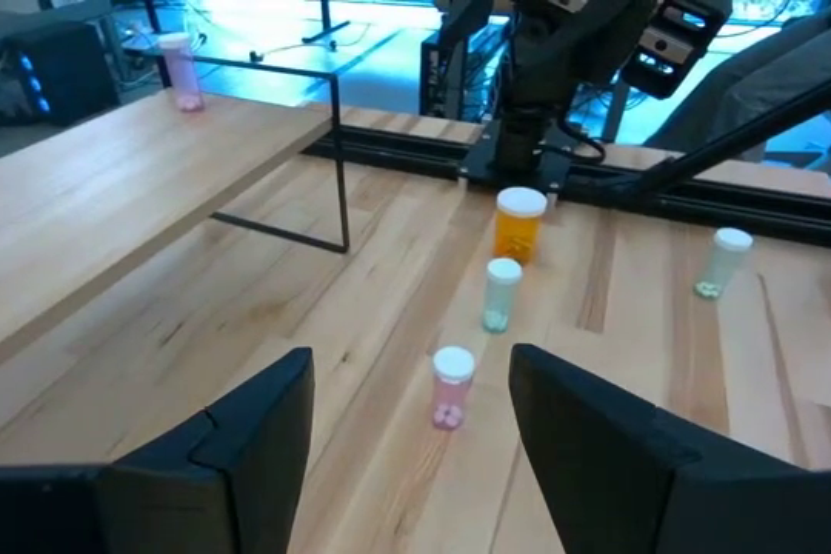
1. For the next grasp on the small pink bottle near (454, 363), shift left or shift right?
[1] left
[2] right
[2] right
2. How much further along its pointing direction must the tool tip go to reach the level of the small pink bottle near (454, 363)?
[1] 40.3 cm
[2] 4.2 cm
[3] 18.9 cm
[4] 8.9 cm
[3] 18.9 cm
